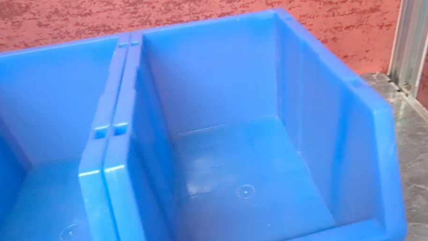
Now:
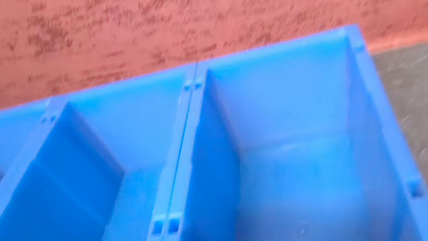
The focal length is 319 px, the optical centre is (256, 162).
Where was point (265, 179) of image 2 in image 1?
[17, 216]
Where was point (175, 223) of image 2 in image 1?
moved
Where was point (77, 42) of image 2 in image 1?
out of view
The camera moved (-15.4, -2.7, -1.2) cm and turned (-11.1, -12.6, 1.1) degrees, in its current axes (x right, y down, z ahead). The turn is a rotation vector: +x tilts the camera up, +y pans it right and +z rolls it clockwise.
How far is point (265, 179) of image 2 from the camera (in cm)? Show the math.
Match in image 1: (17, 216)
Lens distortion: small
Without the rotation = (17, 216) rotated by (11.1, 12.6, -1.1) degrees = (115, 154)
Disparity in x = 115 - 265 = -150 px
Pixels from centre = 115 - 256 = -141 px
Depth = (focal length * move right - pixels from centre * move ahead) / disparity = (319 * (-15.4) - (-141) * (-1.2)) / (-150) = (-4912.6 - 169.2) / (-150) = -5081.8 / (-150) = 33.9 cm
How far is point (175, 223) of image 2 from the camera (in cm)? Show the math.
Match in image 1: it moved, so can't triangulate
Depth ≈ 19.9 cm
